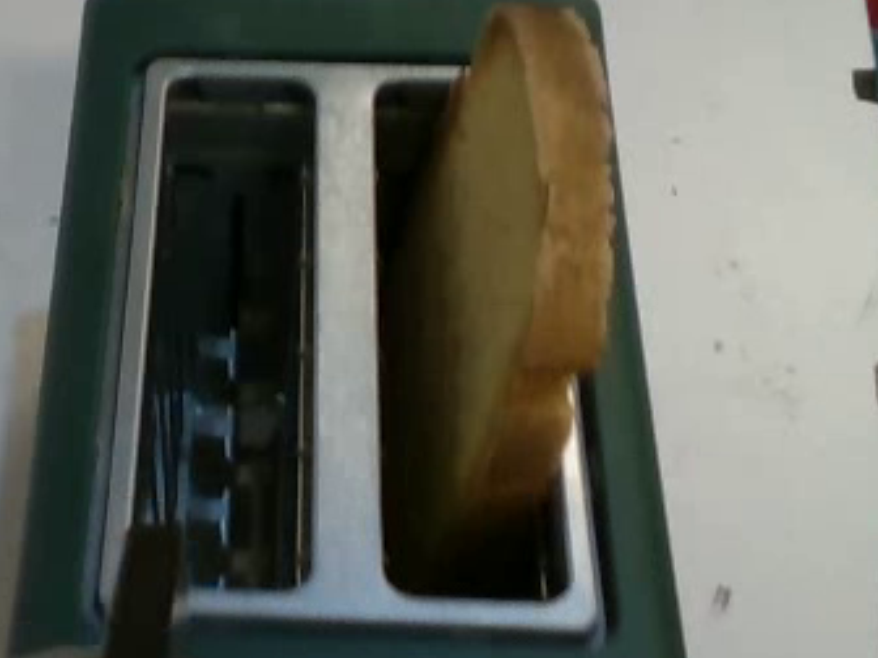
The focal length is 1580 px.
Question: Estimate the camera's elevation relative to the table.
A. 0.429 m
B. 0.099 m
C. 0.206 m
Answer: A.

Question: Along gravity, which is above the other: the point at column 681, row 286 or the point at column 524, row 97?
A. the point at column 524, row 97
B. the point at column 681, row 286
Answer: A.

